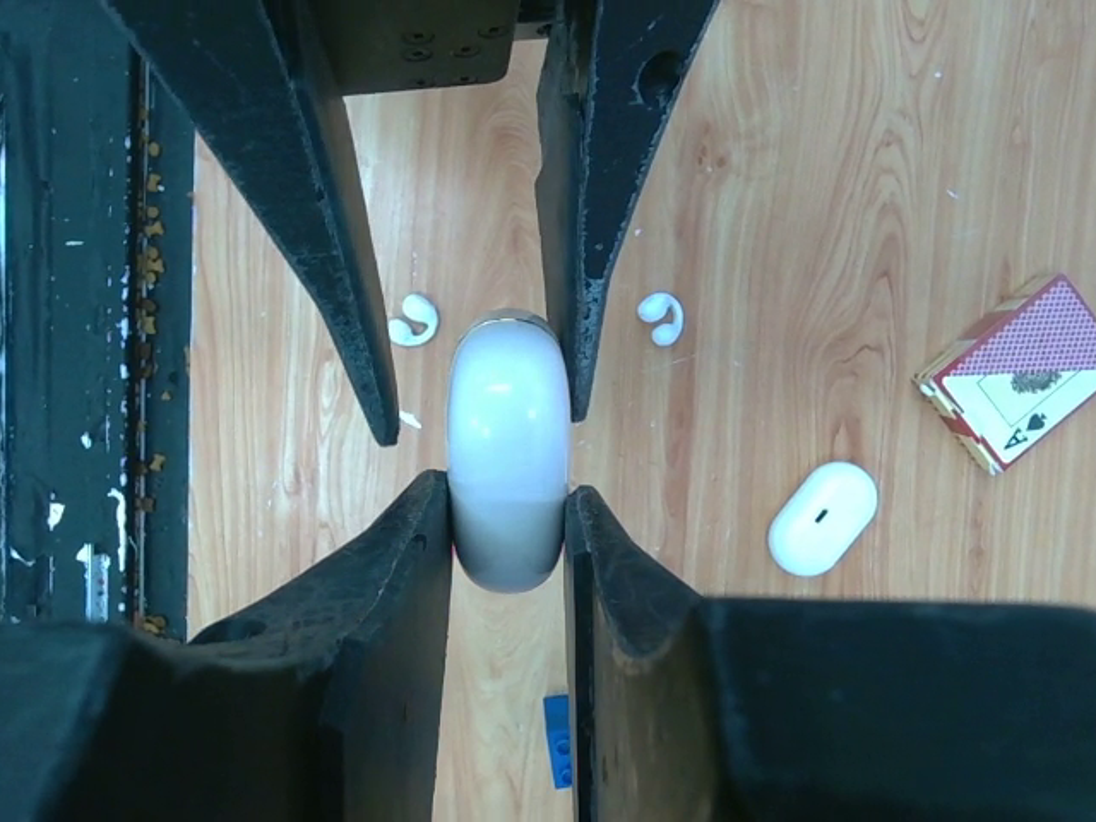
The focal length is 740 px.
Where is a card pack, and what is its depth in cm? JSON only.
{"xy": [1024, 369], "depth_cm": 38.7}
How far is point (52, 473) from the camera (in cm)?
39.4
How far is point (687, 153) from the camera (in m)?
0.394
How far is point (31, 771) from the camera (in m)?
0.030
